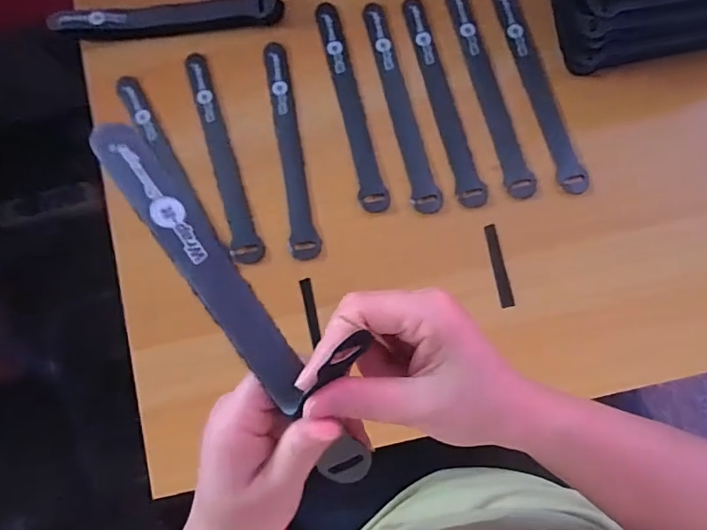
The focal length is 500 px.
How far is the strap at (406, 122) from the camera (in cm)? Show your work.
Edges: (374, 3), (430, 213)
Physical size: about 18.7 cm
Apparent size = sqrt((430 - 374)^2 + (213 - 3)^2) = 217 px
Distance = focal length * physical size / apparent size = 500 * 18.7 / 217 = 43.1 cm
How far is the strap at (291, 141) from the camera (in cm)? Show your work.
Edges: (277, 43), (306, 261)
Physical size: about 18.8 cm
Apparent size = sqrt((306 - 277)^2 + (261 - 43)^2) = 220 px
Distance = focal length * physical size / apparent size = 500 * 18.8 / 220 = 42.7 cm
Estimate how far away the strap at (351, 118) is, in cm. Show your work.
Edges: (320, 4), (378, 213)
Physical size: about 18.8 cm
Apparent size = sqrt((378 - 320)^2 + (213 - 4)^2) = 217 px
Distance = focal length * physical size / apparent size = 500 * 18.8 / 217 = 43.3 cm
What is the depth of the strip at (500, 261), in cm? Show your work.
Edges: (489, 224), (508, 307)
Physical size: about 7.1 cm
Apparent size = sqrt((508 - 489)^2 + (307 - 224)^2) = 85 px
Distance = focal length * physical size / apparent size = 500 * 7.1 / 85 = 41.8 cm
